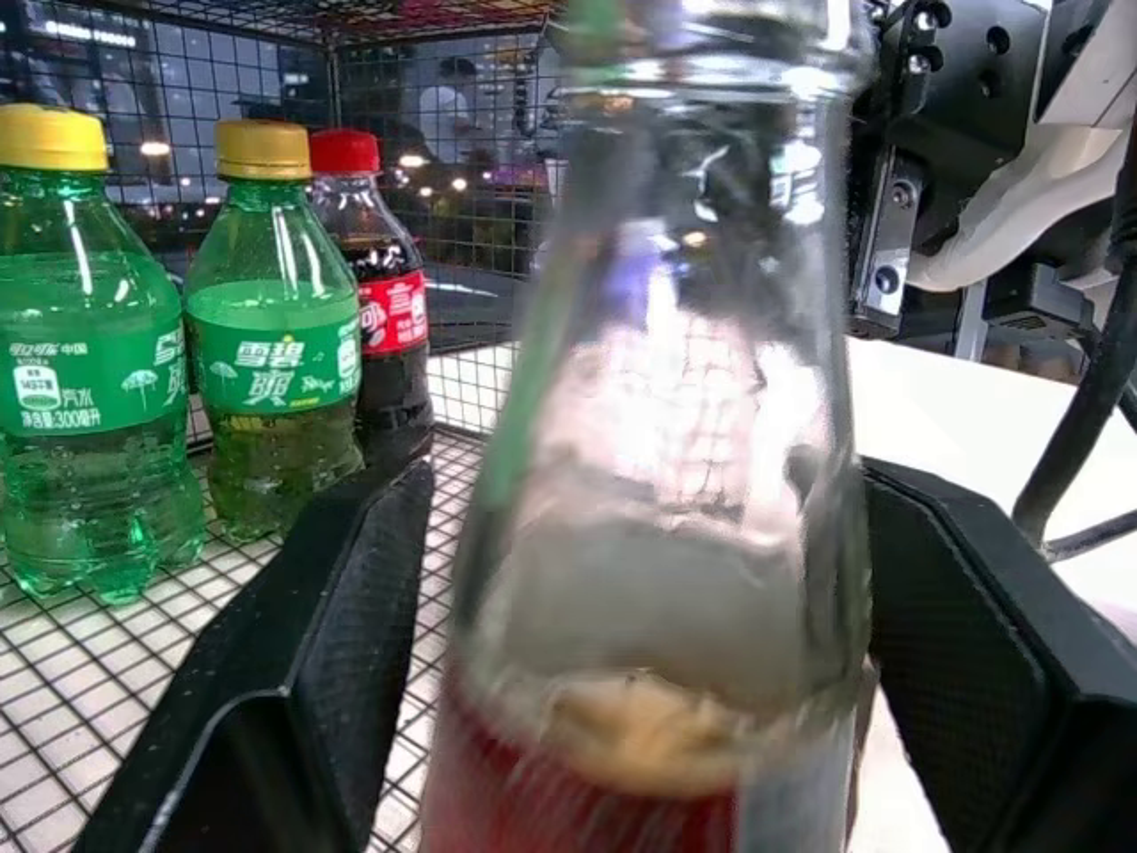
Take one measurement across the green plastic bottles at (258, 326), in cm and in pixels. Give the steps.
Actual size ~ 6.0 cm
Edge pixels: (193, 336), (360, 311)
Size in the image = sqrt((360 - 193)**2 + (336 - 311)**2) = 169 px
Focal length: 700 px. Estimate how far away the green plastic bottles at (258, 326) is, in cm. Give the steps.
Depth = focal length * actual size / size in the image = 700 * 6.0 / 169 = 24.9 cm
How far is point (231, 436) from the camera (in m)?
0.265
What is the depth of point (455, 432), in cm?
40.3
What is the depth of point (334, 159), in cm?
30.4
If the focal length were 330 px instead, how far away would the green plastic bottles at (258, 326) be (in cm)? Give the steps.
Depth = focal length * actual size / size in the image = 330 * 6.0 / 169 = 11.7 cm
